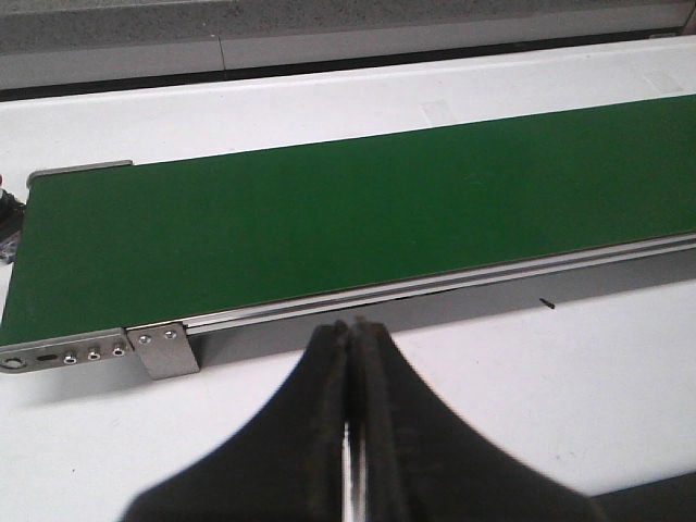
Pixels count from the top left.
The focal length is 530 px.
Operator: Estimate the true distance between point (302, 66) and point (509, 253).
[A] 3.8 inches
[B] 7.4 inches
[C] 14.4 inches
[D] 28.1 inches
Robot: [C] 14.4 inches
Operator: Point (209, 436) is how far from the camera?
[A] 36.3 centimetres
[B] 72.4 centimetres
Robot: [A] 36.3 centimetres
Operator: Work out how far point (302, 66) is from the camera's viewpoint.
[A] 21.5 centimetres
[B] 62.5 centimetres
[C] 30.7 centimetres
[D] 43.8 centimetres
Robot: [B] 62.5 centimetres
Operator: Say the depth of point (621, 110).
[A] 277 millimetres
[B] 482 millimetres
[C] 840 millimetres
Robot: [B] 482 millimetres
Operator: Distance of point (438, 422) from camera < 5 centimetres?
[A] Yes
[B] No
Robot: [B] No
